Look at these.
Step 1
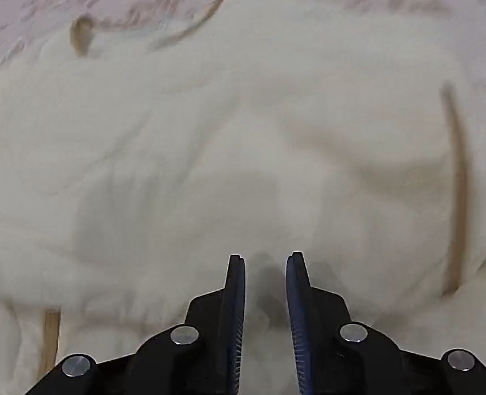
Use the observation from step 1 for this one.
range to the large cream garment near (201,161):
20.5 cm.
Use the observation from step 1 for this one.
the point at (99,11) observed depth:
38.8 cm.
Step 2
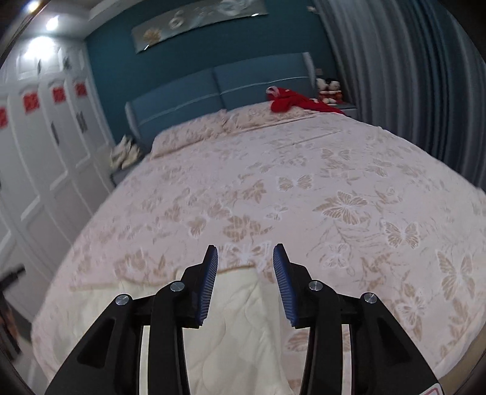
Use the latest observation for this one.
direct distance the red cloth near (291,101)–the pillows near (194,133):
81.4 cm.
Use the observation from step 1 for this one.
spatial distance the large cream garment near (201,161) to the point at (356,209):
9.1 cm.
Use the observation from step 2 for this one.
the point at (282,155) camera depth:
79.7 cm.
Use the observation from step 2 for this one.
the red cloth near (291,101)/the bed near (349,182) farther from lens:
The red cloth.
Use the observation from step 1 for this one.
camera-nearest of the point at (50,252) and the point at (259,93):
The point at (50,252).
